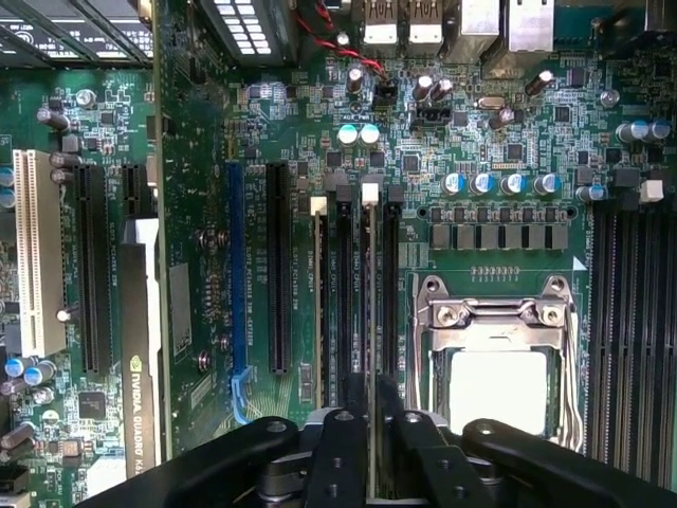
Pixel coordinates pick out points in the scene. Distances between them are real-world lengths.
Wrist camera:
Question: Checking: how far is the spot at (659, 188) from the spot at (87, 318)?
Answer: Just about 0.243 m.

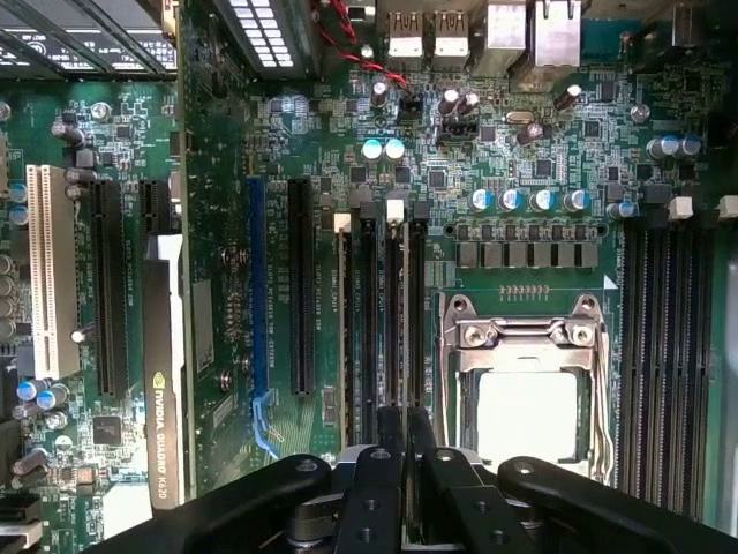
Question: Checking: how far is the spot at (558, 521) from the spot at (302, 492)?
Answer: Just about 0.052 m.

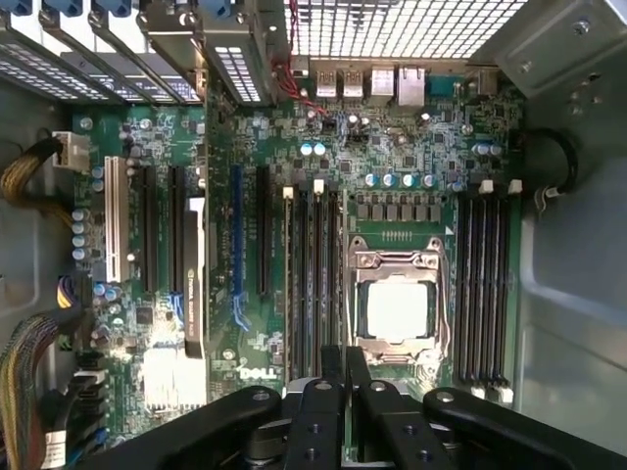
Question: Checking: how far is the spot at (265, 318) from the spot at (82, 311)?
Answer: Just about 0.116 m.

